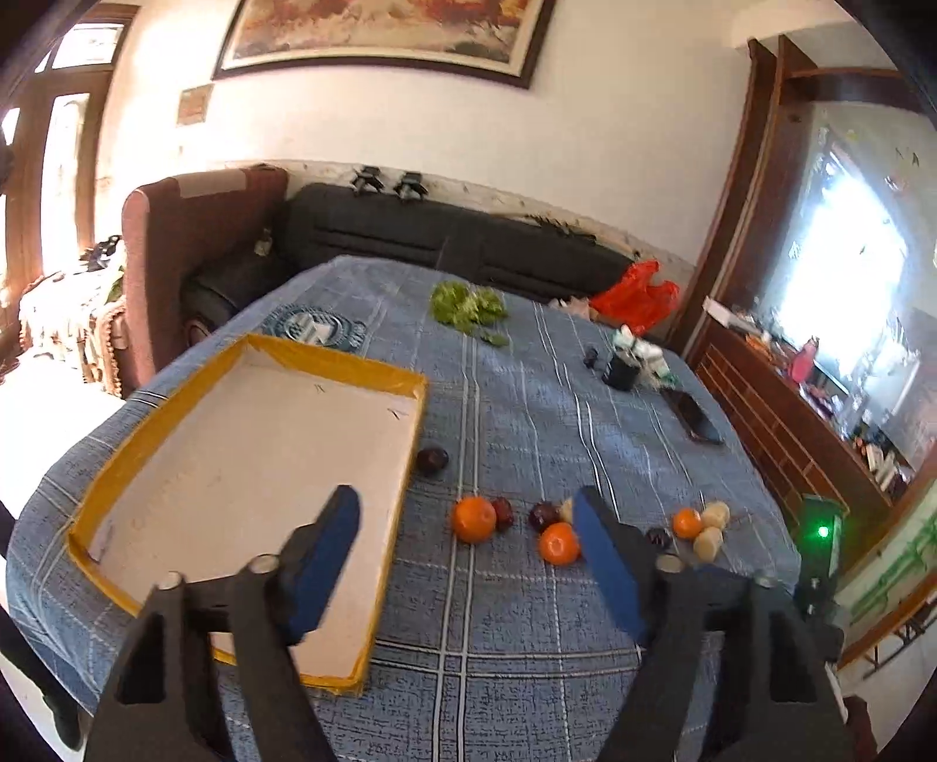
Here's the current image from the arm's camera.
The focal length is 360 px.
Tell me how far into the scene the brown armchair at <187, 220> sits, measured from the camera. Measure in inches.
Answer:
36.4
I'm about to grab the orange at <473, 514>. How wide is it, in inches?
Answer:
1.4
